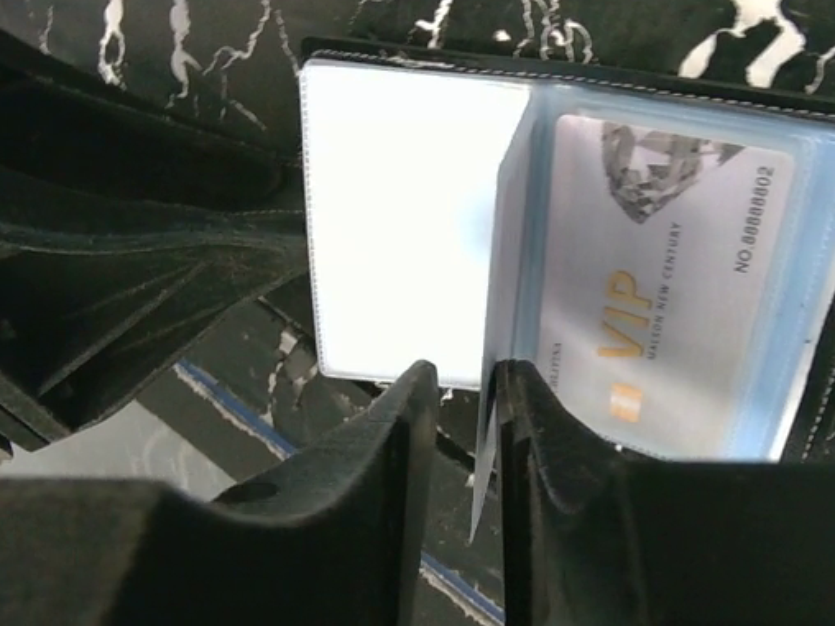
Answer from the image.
Question: Moving the silver credit card located at x=661, y=217 the least distance sideways to touch a side border, which border, left or right, would it touch?
Answer: right

Question: From the camera's view, is it false that the silver credit card located at x=661, y=217 is to the left of the gripper?
Answer: yes

